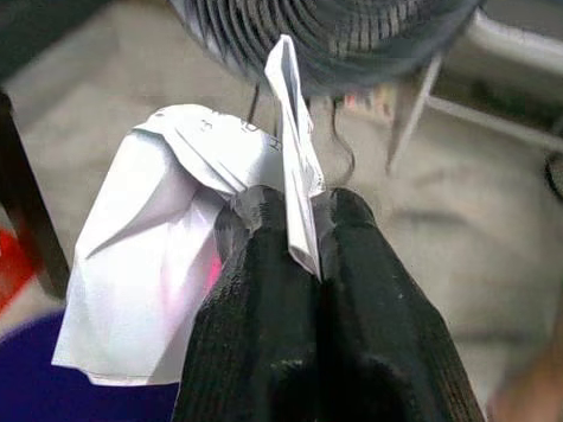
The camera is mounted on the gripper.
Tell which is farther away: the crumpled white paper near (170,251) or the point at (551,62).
The point at (551,62), by depth.
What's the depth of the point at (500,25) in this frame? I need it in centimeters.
About 85.2cm.
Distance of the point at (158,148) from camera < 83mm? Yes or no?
no
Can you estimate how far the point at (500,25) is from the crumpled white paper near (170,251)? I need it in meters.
Estimated: 0.915m.
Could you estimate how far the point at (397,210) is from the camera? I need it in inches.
It's about 41.2in away.
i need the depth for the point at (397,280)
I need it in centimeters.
Roughly 6.6cm from the viewpoint.
